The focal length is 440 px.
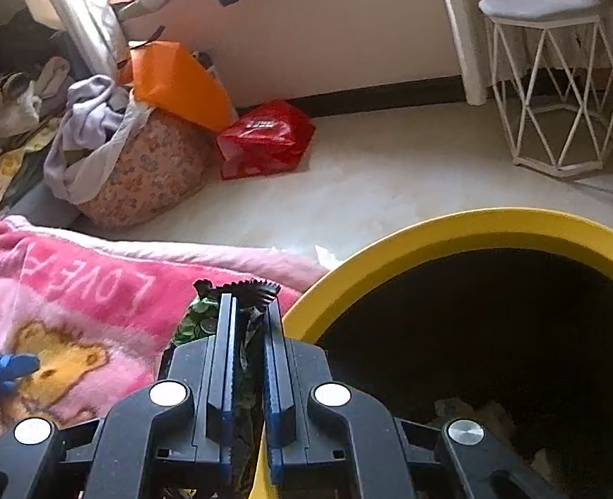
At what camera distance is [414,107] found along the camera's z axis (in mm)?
1436

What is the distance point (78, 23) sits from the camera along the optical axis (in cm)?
145.4

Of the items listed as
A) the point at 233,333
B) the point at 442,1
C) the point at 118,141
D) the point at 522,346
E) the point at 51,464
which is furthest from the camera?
the point at 118,141

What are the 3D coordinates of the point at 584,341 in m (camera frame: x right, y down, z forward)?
(0.194, 0.068, 0.252)

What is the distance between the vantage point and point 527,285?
0.904ft

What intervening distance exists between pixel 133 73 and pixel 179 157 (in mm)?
350

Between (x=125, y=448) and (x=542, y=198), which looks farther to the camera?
(x=542, y=198)

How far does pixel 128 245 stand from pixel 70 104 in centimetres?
120.6

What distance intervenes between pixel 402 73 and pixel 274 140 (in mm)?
502

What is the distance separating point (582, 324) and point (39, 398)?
0.443 meters

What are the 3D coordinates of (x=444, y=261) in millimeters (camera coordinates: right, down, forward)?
(96, 9, 290)

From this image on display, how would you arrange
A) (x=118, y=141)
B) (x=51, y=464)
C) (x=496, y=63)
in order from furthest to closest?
(x=118, y=141), (x=496, y=63), (x=51, y=464)

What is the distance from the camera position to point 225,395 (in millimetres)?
84

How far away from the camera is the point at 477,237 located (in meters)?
0.277

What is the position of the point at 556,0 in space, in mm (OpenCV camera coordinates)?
(542, -487, 681)

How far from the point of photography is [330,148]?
1457 mm

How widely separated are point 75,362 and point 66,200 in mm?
1331

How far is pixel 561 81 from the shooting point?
107.7 cm

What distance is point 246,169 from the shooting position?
4.960 feet

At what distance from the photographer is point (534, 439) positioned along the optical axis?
32.1cm

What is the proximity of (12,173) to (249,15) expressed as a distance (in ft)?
3.731

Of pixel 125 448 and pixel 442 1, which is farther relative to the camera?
pixel 442 1

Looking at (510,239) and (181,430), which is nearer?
(181,430)
